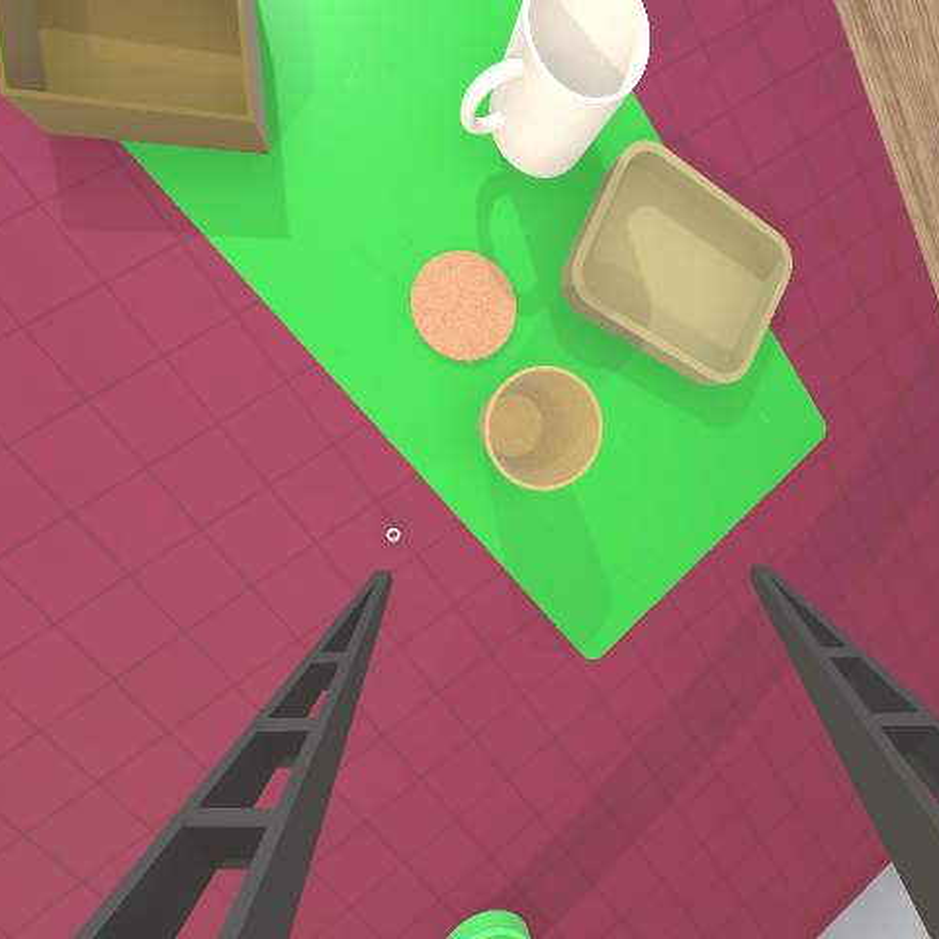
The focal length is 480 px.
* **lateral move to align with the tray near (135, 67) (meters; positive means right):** -0.27
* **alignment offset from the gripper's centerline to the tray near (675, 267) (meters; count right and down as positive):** (0.12, -0.03)
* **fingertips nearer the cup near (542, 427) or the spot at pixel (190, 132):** cup near (542, 427)
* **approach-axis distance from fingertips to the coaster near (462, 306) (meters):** 0.30
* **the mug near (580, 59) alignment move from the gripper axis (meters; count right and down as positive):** (0.03, -0.17)
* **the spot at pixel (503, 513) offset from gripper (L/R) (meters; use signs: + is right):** -0.03
